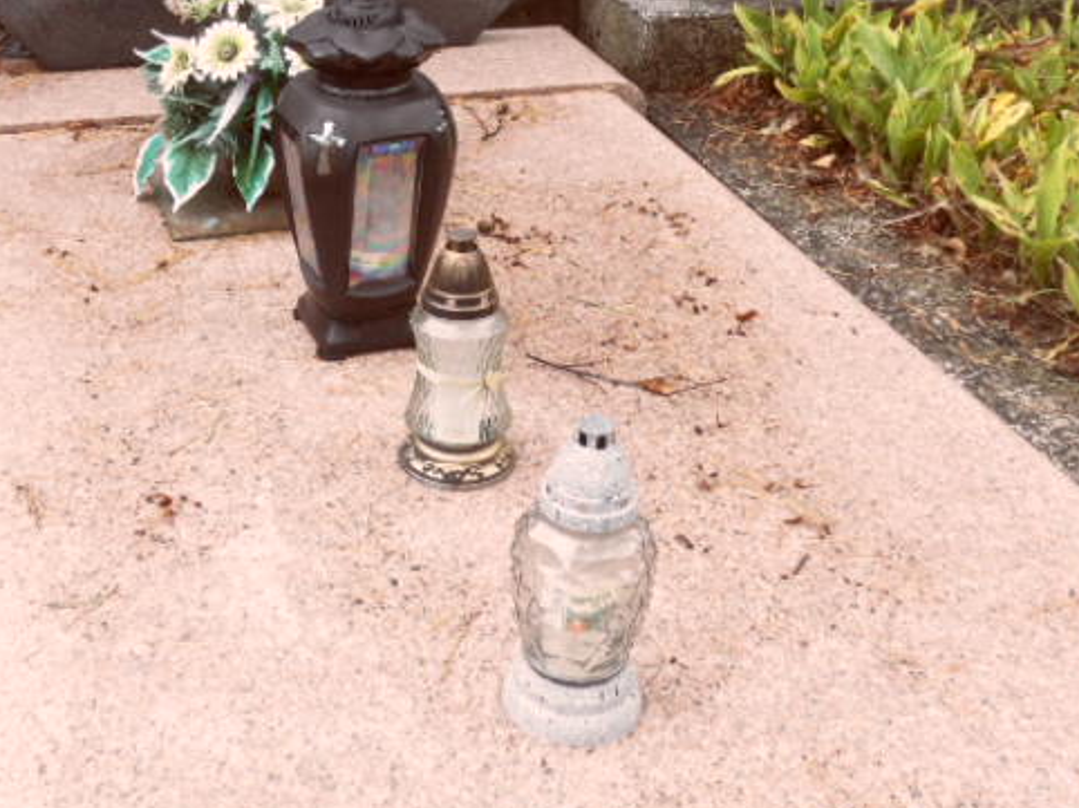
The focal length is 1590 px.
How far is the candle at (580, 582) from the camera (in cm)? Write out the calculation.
Edge pixels: (589, 417), (578, 747)
Real size ≈ 22.3 cm
Size in pixels = √((589 - 578)² + (747 - 417)²) = 330 px
Depth = focal length × real size / size in pixels = 1590 × 22.3 / 330 = 107.4 cm
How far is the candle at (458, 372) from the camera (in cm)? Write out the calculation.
Edge pixels: (458, 225), (458, 489)
Real size ≈ 22.7 cm
Size in pixels = 489 - 225 = 264 px
Depth = focal length × real size / size in pixels = 1590 × 22.7 / 264 = 136.7 cm
